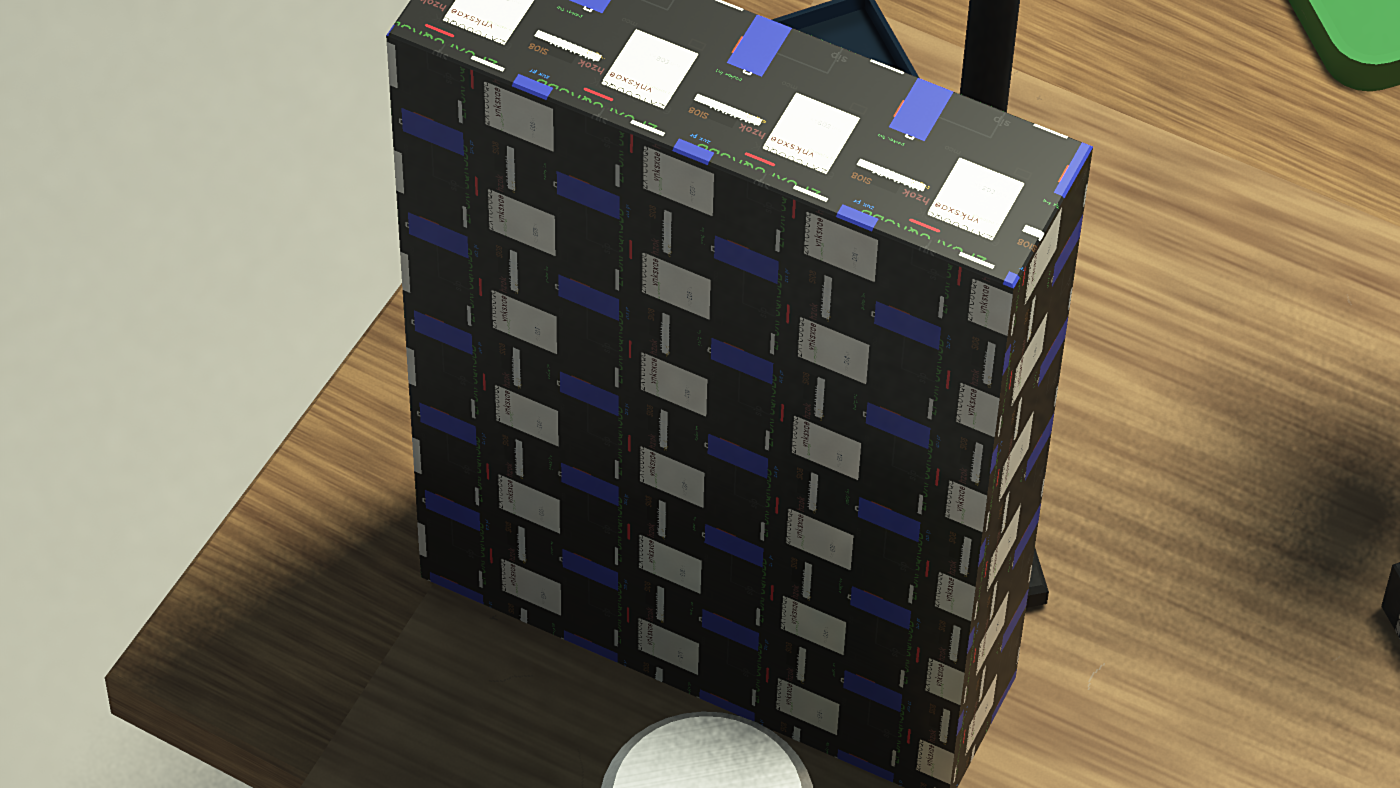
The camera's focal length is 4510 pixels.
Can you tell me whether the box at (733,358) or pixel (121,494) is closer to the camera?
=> the box at (733,358)
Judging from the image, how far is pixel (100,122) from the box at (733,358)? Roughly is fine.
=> 1.3 meters
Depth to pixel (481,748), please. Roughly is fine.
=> 1.5 meters
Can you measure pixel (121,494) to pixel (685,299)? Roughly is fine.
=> 1.2 meters
